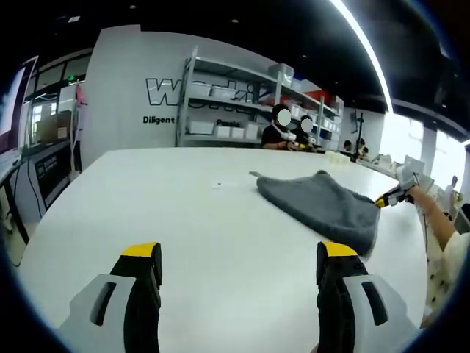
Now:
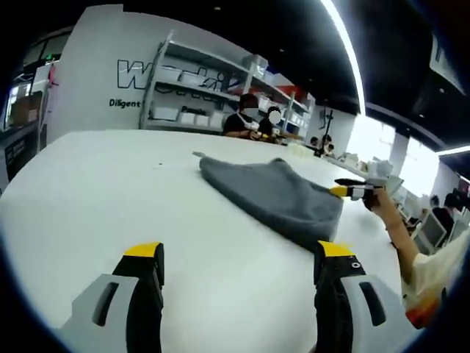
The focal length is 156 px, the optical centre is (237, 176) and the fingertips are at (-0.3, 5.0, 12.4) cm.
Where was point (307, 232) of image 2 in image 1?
[354, 239]
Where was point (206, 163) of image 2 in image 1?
[264, 182]
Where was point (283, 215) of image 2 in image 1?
[335, 224]
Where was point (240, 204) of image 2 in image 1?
[299, 218]
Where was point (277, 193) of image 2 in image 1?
[326, 205]
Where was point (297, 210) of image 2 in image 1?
[344, 219]
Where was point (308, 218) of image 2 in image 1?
[353, 226]
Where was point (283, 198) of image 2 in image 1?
[331, 209]
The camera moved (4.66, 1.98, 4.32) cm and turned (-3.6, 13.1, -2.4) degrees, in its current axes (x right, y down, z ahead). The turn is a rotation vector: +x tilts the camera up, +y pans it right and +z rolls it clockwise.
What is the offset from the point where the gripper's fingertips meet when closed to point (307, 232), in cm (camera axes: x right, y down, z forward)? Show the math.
In image 1: (354, 239)
Lens distortion: too large to triangulate
Depth: about 20.7 cm
Right of the camera: about 10.4 cm
Down from the camera: about 8.4 cm
From the fingertips = (right, down, depth) - fingertips = (10.4, 8.4, 20.7) - (-0.3, 5.0, 12.4) = (10.7, 3.4, 8.3) cm
If I closed now, would that point be between the fingertips? no
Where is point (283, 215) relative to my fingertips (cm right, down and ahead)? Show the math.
In image 1: (335, 224)
Lens distortion: too large to triangulate
Depth: about 24.6 cm
Right of the camera: about 7.6 cm
Down from the camera: about 6.3 cm
From the fingertips = (right, down, depth) - fingertips = (7.6, 6.3, 24.6) - (-0.3, 5.0, 12.4) = (7.9, 1.3, 12.2) cm
If I closed now, would that point be between the fingertips? no
